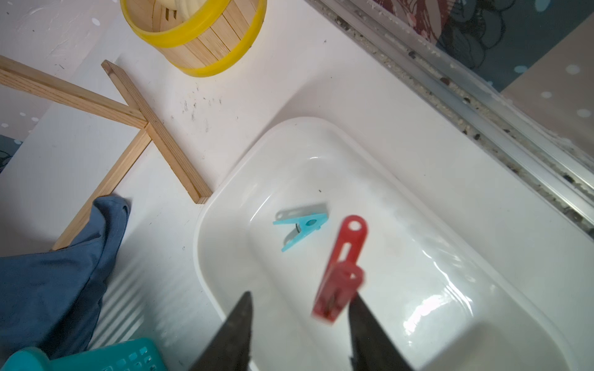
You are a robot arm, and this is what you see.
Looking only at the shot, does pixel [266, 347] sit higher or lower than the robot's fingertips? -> lower
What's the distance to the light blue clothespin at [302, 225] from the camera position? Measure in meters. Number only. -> 0.207
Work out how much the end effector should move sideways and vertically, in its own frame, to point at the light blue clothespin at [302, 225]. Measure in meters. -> 0.003 right, 0.039 down
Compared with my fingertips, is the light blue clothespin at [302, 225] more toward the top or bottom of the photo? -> top
